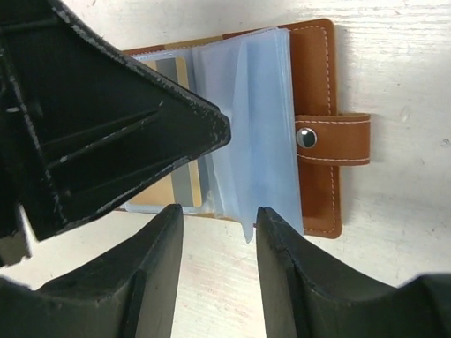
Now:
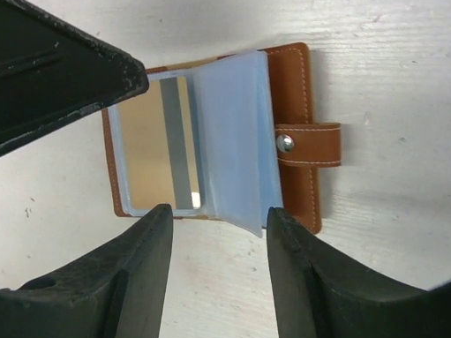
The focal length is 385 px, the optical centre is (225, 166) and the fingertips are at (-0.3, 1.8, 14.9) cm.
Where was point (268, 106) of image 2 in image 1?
[288, 94]
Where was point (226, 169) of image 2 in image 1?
[235, 164]
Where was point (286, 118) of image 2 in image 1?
[306, 108]
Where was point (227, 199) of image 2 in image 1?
[236, 197]
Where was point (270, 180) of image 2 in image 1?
[287, 179]
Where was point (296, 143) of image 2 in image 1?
[318, 137]
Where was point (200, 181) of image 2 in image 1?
[203, 176]
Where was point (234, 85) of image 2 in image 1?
[244, 68]
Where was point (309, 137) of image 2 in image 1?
[334, 130]
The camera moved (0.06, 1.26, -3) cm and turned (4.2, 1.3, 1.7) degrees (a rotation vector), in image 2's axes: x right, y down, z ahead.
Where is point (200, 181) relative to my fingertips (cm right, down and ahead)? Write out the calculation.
Match in image 1: (203, 176)
Lens distortion: small
Corrected for the turn = (203, 176) rotated by (-4.2, -1.3, -1.7) degrees = (195, 205)
Shift in y = 205 - 181 = 24 px
Pixels from centre = 205 - 166 = 39 px
Depth = (focal length × move down - pixels from centre × move ahead) / shift = (385 × 1.26 - 39 × (-3)) / 24 = (485.1 - (-117)) / 24 = 602.1 / 24 = 25.1 cm
Right of the camera = (x - centre x) × depth / focal length = (200 - 225) × 25.1 / 385 = -1.6 cm
Down from the camera = (y - centre y) × depth / focal length = (181 - 166) × 25.1 / 385 = 1.0 cm
From the fingertips = (right, down, depth) - fingertips = (-1.6, 1.0, 25.1) - (-0.3, 1.8, 14.9) = (-1.3, -0.8, 10.2) cm
Between the fingers? no
